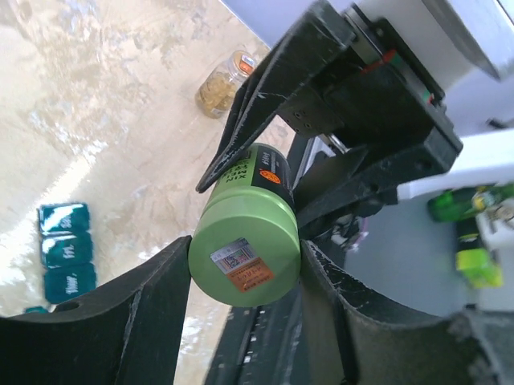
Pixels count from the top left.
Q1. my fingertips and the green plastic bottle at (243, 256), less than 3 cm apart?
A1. Yes

